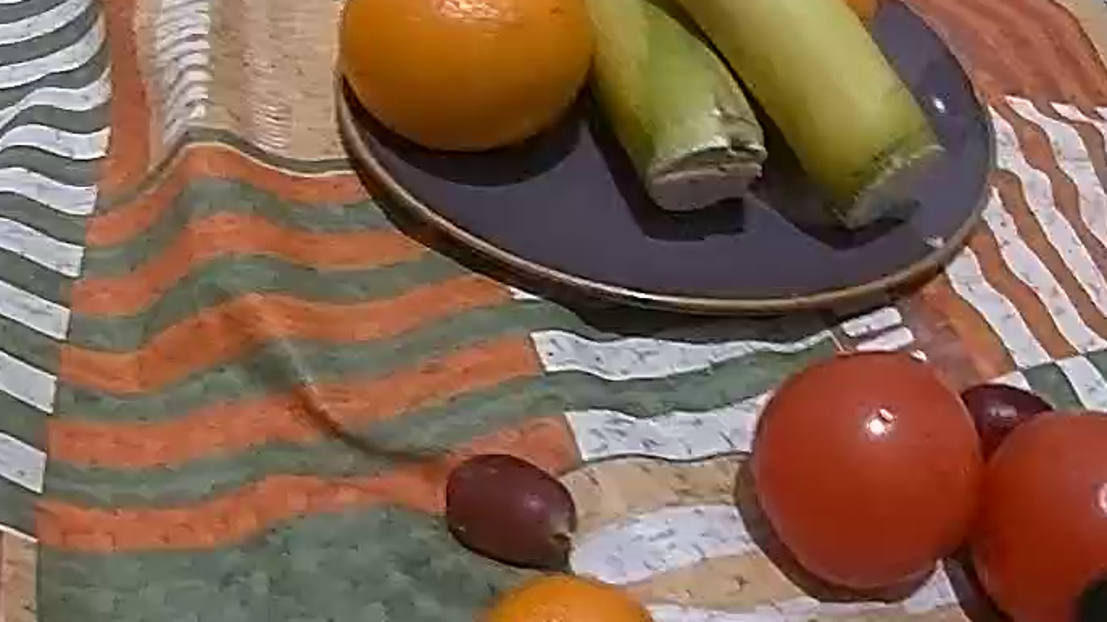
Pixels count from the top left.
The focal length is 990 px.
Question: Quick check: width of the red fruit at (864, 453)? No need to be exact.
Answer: 4 cm wide.

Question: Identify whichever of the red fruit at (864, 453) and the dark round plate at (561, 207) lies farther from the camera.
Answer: I'd go with the dark round plate.

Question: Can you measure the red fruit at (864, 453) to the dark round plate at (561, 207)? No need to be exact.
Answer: It comes to 12 cm.

